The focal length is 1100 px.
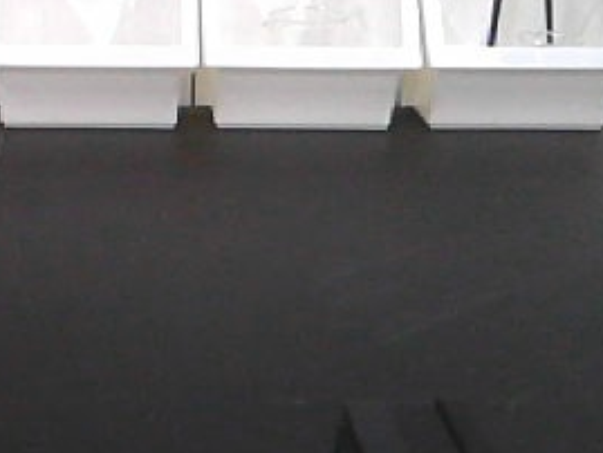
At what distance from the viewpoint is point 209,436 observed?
1.500ft

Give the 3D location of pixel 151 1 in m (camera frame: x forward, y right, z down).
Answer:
(0.864, -0.117, -0.178)

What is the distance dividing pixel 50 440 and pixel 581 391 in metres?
0.235

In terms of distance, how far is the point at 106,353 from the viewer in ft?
1.661

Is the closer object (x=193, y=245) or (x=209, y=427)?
(x=209, y=427)

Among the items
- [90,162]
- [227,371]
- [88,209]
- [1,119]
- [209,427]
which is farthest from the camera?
[1,119]

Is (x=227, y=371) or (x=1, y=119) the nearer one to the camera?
(x=227, y=371)

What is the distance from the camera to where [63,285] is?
22.23 inches

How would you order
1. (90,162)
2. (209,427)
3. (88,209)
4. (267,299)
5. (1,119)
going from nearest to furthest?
1. (209,427)
2. (267,299)
3. (88,209)
4. (90,162)
5. (1,119)

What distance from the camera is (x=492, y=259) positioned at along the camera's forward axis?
640 millimetres

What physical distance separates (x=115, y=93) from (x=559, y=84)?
1.047 feet

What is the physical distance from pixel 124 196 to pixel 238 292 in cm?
14.2

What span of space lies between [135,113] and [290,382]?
1.144ft

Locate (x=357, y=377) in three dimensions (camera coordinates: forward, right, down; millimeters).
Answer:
(512, 24, 68)

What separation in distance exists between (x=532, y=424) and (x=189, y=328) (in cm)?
15.8

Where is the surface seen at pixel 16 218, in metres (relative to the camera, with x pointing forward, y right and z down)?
(0.635, -0.166, -0.004)

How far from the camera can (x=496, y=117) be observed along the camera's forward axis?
33.33 inches

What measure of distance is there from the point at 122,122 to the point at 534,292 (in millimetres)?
331

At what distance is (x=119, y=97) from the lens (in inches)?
30.92

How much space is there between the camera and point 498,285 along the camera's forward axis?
610 mm

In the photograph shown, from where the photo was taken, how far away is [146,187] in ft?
2.286

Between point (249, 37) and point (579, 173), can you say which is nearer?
point (579, 173)

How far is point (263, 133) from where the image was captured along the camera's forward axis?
81.1 centimetres
